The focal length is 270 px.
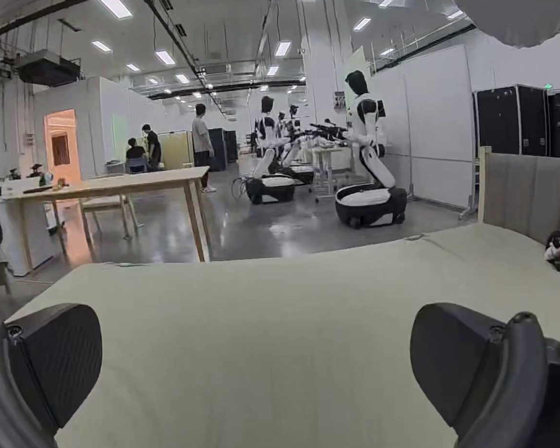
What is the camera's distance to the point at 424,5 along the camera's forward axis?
5.59 m

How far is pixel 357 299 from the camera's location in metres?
0.80

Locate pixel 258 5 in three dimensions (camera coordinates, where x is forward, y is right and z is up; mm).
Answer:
(5671, -492, 5767)

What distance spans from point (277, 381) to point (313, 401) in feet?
0.30

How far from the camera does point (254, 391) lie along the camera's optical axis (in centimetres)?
50.3

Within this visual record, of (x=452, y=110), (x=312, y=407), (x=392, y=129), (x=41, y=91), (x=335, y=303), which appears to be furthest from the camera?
(x=41, y=91)

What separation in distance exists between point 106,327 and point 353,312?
712 millimetres

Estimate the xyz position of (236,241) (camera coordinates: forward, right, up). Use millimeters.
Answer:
(2750, -436, -178)

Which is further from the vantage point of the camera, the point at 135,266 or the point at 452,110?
the point at 452,110

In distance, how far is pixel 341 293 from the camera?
84.3 cm

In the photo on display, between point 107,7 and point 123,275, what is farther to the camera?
point 107,7

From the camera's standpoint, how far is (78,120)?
5334 mm

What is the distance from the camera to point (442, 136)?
2.63m

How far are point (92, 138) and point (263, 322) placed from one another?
702.1 centimetres

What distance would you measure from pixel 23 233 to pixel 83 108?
537.0 cm

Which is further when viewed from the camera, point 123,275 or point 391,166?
point 391,166

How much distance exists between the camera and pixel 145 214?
3.98m

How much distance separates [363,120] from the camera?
7.759 ft

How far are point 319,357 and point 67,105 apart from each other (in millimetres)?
7859

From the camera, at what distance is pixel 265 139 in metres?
3.71

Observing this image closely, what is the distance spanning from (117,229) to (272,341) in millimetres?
3336

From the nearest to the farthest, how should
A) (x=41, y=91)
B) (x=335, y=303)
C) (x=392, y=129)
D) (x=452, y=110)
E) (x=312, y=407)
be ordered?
(x=312, y=407) < (x=335, y=303) < (x=452, y=110) < (x=392, y=129) < (x=41, y=91)

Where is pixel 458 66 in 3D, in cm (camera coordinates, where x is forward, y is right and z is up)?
(211.9, 188.9, 149.5)
